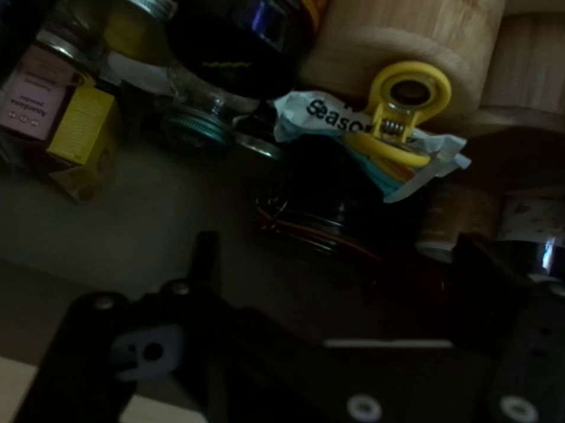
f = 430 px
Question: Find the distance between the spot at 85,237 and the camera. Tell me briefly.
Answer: The distance between the lens and the spot at 85,237 is 39.0 centimetres.

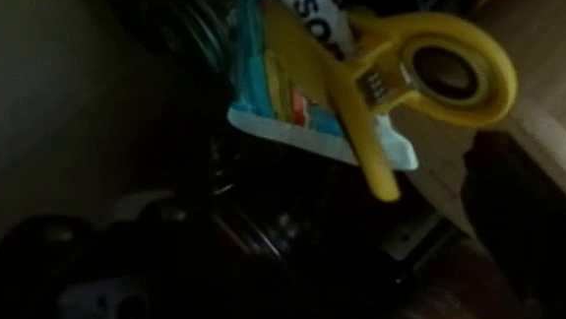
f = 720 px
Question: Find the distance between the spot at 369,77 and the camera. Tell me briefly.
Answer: The distance between the lens and the spot at 369,77 is 19.8 centimetres.

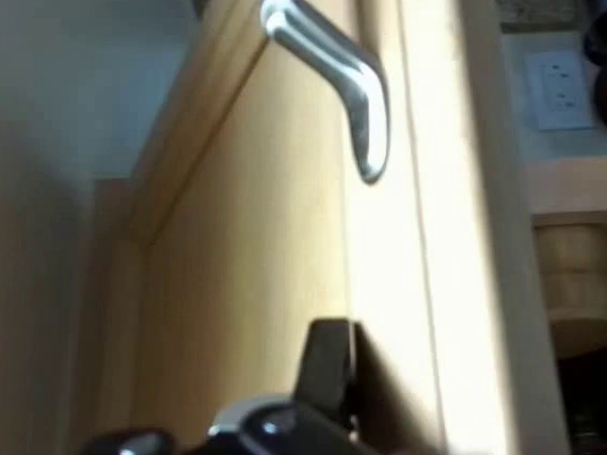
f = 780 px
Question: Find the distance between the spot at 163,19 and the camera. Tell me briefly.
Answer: The distance between the lens and the spot at 163,19 is 74.5 centimetres.

